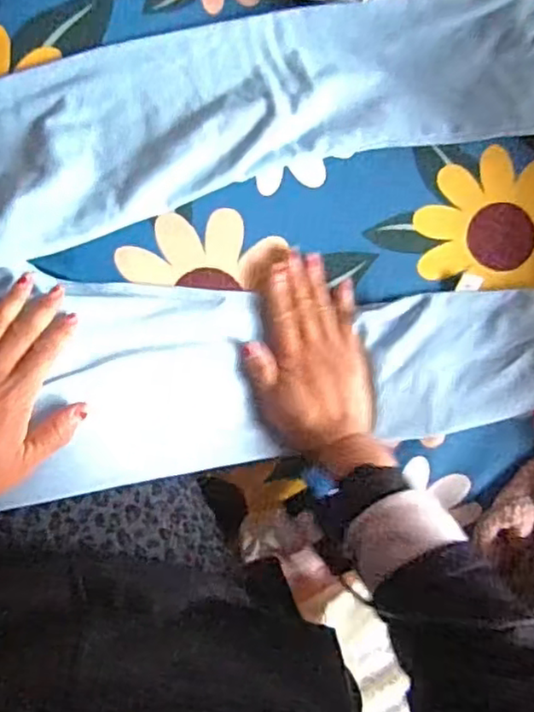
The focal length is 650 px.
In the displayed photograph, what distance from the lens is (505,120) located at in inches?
21.64

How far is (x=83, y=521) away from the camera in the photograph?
0.431 m

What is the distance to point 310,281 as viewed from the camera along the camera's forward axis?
1.794 feet

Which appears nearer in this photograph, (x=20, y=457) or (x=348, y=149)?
(x=20, y=457)

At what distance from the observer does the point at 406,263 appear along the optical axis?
572 mm

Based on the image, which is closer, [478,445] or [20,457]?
[20,457]

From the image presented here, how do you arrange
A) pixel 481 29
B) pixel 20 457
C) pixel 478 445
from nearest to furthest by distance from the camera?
pixel 20 457 → pixel 481 29 → pixel 478 445

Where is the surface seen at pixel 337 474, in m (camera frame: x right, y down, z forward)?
(0.051, 0.092, 0.533)

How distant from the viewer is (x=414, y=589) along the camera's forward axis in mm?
477

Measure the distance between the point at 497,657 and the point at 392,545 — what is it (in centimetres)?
9.3

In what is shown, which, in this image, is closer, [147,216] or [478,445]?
[147,216]

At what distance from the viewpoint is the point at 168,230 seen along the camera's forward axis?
0.523 meters

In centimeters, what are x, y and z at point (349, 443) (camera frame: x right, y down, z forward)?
(6.1, 6.8, 53.8)

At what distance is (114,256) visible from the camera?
0.517 meters

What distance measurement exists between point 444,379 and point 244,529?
21.5cm

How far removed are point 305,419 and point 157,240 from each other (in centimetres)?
19.0

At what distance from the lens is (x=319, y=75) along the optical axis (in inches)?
20.62

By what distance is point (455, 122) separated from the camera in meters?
0.555

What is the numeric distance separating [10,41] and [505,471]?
54.3 cm

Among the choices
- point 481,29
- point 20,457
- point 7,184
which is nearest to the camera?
point 20,457

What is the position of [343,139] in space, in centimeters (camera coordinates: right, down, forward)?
(5.9, -18.1, 53.9)

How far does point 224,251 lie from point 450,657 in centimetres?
33.2

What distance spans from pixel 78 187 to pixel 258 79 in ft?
0.560
